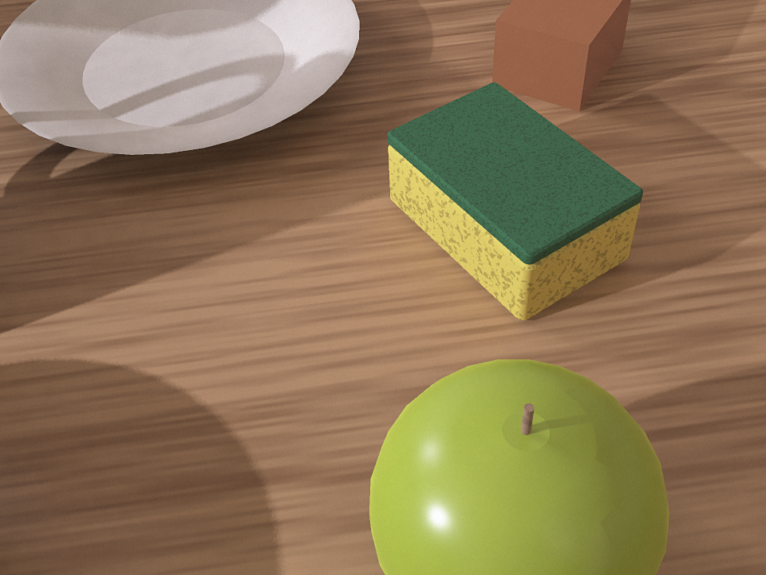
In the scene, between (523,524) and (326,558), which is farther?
(326,558)

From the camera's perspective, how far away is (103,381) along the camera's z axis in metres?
0.339

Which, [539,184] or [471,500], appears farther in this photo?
[539,184]

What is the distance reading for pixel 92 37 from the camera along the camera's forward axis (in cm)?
48.3

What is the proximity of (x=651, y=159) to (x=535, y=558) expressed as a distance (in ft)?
0.798

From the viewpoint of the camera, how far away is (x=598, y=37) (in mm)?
417

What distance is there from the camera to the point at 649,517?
0.229 meters

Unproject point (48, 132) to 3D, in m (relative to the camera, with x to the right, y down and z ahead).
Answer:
(-0.150, -0.069, 0.409)

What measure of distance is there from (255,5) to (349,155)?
0.132m

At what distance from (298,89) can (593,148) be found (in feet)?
0.460

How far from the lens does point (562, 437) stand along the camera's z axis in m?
0.228

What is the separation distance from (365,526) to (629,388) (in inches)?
4.22

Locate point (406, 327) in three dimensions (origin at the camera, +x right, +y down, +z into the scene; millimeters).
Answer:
(9, 15, 350)

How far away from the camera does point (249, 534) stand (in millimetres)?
295

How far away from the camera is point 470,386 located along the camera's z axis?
0.243 m

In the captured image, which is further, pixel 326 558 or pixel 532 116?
pixel 532 116

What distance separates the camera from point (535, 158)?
0.356 m
